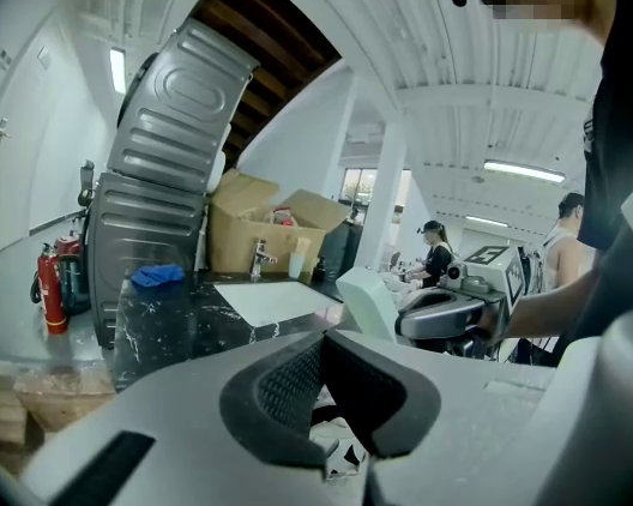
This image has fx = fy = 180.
Q1. Tell me by how much the spot at (264, 134) is farther from the camera than the spot at (330, 166).
A1. 0.60 metres

Q2. Tell me by how much the spot at (326, 122) is farther from the camera than the spot at (182, 108).
A2. 0.82 metres

Q3. Tell me by how much the spot at (453, 204) is farther from the camera than the spot at (343, 252).
A3. 2.03 metres

Q4. The spot at (377, 361) — depth?
A4. 0.07 metres

Q5. how far apart the spot at (326, 122) and the spot at (264, 134)
A5. 0.99 metres

Q6. Estimate the true distance between the spot at (330, 166) and the spot at (343, 252).
A6. 0.99 metres

